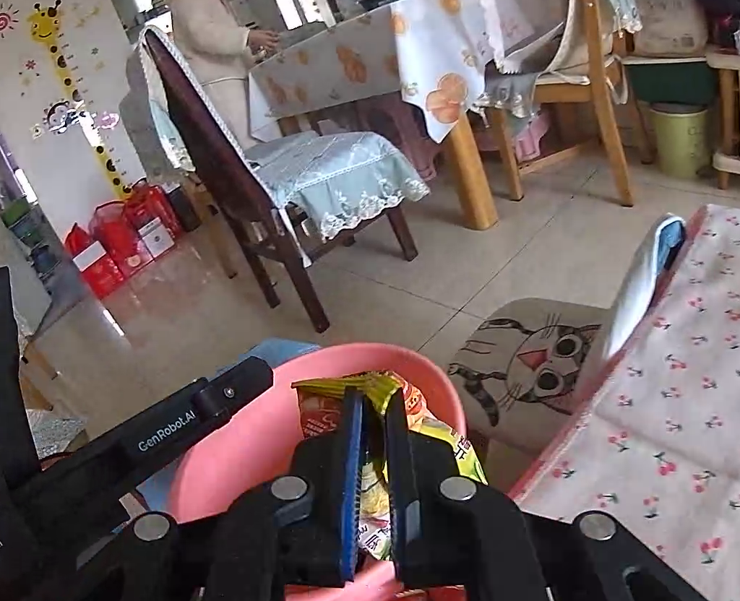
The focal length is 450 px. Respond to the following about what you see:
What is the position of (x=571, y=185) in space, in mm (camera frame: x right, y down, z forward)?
(721, -410, 1439)

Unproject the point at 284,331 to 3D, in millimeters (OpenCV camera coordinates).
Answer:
(-274, 101, 1407)

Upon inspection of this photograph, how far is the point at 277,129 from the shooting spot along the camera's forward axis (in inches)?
79.26

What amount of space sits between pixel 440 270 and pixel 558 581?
1.302 metres

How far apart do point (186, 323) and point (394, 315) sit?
982 mm

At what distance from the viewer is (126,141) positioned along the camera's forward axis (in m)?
2.688

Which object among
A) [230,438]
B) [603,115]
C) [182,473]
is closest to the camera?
[182,473]

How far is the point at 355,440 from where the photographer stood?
9.9 cm

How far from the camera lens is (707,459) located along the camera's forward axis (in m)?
0.205

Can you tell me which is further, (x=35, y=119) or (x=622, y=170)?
(x=35, y=119)

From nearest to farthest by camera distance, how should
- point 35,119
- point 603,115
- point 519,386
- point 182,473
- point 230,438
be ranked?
point 182,473 → point 230,438 → point 519,386 → point 603,115 → point 35,119

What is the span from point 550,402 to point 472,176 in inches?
38.30

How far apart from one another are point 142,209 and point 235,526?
9.987 ft

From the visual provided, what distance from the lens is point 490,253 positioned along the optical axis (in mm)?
1315

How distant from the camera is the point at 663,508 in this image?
0.198 meters

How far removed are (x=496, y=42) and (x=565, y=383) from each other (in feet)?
3.051

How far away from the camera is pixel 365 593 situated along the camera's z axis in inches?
7.96

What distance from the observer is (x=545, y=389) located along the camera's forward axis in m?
0.532

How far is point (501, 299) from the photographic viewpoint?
113.4 cm

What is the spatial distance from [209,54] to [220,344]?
51.65 inches

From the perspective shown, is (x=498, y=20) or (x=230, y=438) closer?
(x=230, y=438)

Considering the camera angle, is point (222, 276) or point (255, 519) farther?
point (222, 276)

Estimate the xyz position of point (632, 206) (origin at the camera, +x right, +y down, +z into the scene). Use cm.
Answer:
(83.1, -29.5, 121.3)
